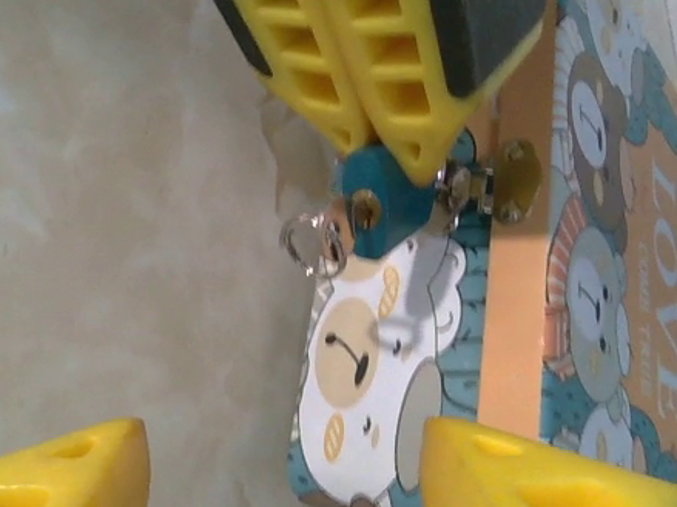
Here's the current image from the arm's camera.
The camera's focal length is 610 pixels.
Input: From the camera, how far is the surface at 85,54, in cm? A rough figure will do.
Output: Approx. 15 centimeters
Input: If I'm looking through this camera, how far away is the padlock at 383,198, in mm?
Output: Approx. 131 millimeters
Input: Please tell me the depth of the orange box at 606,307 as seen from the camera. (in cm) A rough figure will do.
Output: Approx. 16 centimeters
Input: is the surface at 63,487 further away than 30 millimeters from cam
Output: Yes
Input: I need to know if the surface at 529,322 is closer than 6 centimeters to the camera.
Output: No
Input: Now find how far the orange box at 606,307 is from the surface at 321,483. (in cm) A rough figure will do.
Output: Approx. 9 centimeters
